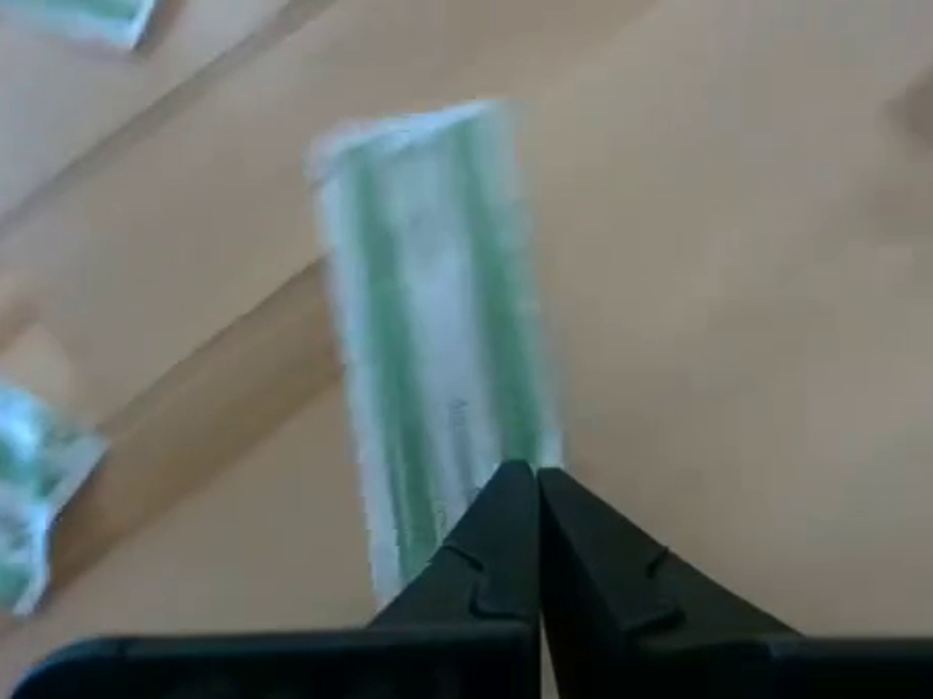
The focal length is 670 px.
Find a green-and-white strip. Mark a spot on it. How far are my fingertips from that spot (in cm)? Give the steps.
Where the fingertips would meet: at (543, 495), depth ~ 11.0 cm
Green-and-white strip: at (423, 218), depth ~ 12.5 cm
Forward = object depth - fingertip depth = 12.5 - 11.0 = 1.5 cm
Right of the fingertips ~ -2.1 cm
Down from the fingertips ~ -4.9 cm
Straight-line distance = sqrt(forward**2 + right**2 + down**2) = sqrt(1.5**2 + (-2.1)**2 + (-4.9)**2) = 5.5 cm
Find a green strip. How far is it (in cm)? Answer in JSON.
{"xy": [389, 329], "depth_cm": 12.1}
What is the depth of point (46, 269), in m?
0.13
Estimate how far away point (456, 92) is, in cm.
13.0
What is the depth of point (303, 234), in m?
0.13
